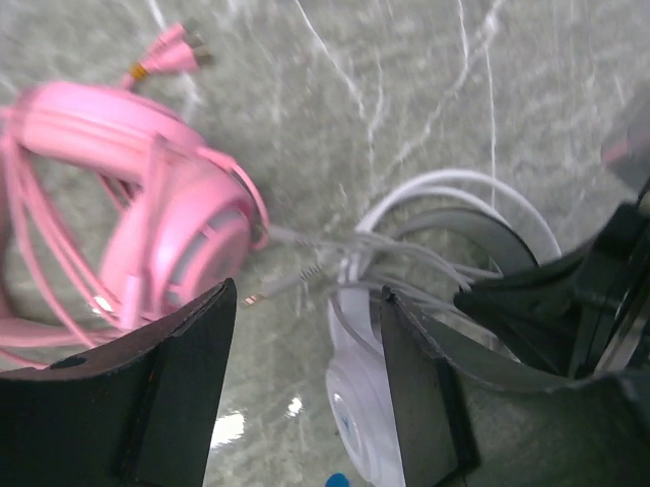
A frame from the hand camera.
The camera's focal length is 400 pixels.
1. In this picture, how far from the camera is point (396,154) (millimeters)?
328 millimeters
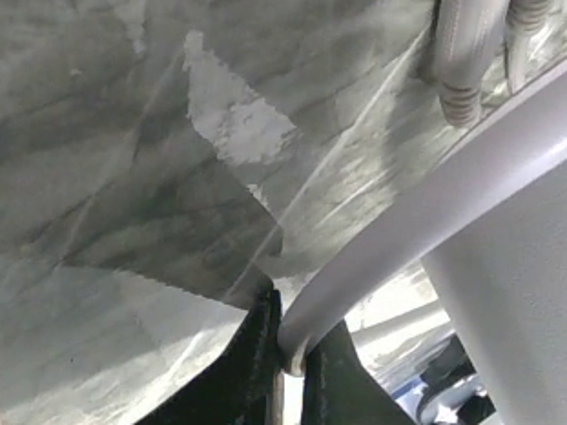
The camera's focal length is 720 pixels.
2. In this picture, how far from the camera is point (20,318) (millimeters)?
98 millimeters
